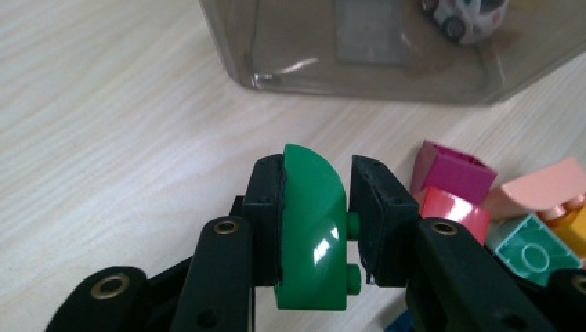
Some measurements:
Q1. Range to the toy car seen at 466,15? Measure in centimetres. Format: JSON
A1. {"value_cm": 20}

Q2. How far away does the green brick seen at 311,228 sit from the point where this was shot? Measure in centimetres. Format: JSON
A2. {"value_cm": 9}

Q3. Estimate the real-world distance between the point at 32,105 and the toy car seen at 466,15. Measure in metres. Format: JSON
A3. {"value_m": 0.29}

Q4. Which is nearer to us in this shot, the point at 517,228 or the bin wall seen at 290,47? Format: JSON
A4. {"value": "point at 517,228"}

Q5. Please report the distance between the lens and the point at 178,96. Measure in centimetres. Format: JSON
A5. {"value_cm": 20}

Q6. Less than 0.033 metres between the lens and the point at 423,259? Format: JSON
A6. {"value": false}

